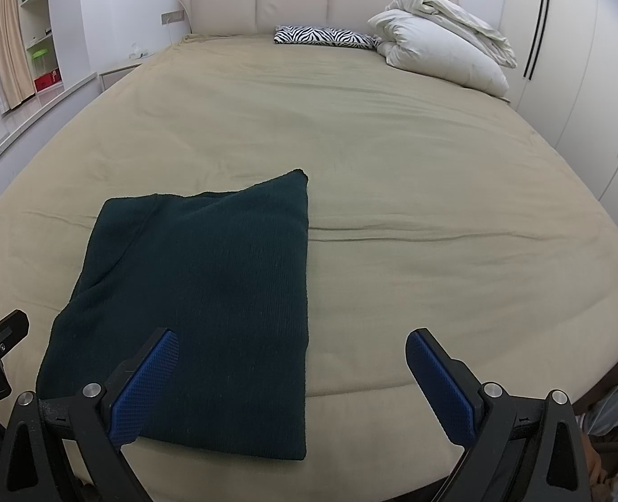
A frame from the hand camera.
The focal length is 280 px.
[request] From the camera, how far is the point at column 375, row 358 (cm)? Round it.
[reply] 30
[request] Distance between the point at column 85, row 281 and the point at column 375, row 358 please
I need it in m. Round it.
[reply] 0.38
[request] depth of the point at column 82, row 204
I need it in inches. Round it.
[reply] 16
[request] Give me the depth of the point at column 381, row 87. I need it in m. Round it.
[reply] 0.85
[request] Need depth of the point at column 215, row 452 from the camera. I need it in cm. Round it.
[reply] 22
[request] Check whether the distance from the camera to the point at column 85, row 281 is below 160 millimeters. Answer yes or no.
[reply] no
